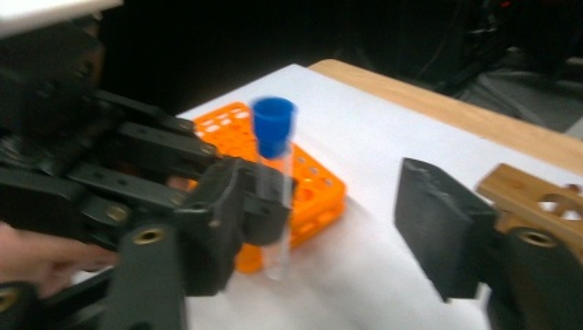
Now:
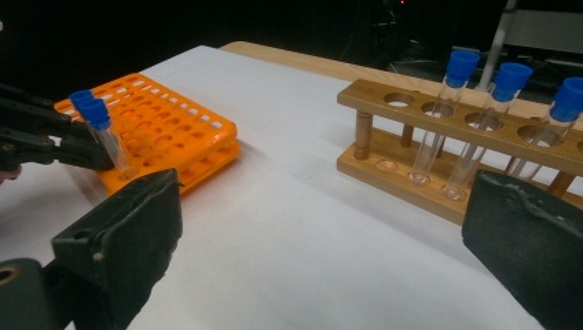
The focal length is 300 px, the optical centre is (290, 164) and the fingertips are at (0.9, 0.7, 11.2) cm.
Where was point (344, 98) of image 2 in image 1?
[484, 190]
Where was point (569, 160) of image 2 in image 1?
out of view
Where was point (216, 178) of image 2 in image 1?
[319, 237]
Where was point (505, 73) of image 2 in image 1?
out of view
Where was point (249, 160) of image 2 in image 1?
[351, 218]
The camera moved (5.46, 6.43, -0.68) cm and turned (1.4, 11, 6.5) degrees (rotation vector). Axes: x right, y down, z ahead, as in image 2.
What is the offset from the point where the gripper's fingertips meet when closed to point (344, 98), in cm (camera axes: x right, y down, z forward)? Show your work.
Same point in image 1: (484, 190)
Lens distortion: small
Without the rotation = (484, 190) rotated by (-1.4, -11, -6.5) degrees = (413, 178)
Disparity in y = 178 - 98 = 80 px
Pixels from centre = 178 - 164 = 14 px
Depth = (focal length · move down - pixels from centre · move ahead) / disparity = (300 · 6.43 - 14 · (-0.68)) / 80 = (1929 - (-9.52)) / 80 = 1938.52 / 80 = 24.2 cm
Right of the camera = (x - centre x) · depth / focal length = (344 - 290) · 24.2 / 300 = 4.4 cm
Down from the camera = (y - centre y) · depth / focal length = (98 - 164) · 24.2 / 300 = -5.3 cm
From the fingertips = (right, down, depth) - fingertips = (4.4, -5.3, 24.2) - (0.9, 0.7, 11.2) = (3.5, -6.0, 13.0) cm
Would closing now pinch that exact spot? no
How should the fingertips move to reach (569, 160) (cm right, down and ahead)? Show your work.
Same point in image 1: out of view, so can't triangulate
Depth by eye ≈ 16.5 cm
Right of the camera ≈ 15.5 cm
Down from the camera ≈ -0.2 cm
From the fingertips = (right, down, depth) - fingertips = (15.5, -0.2, 16.5) - (0.9, 0.7, 11.2) = (14.6, -0.9, 5.3) cm
Would closing now pinch that exact spot? no
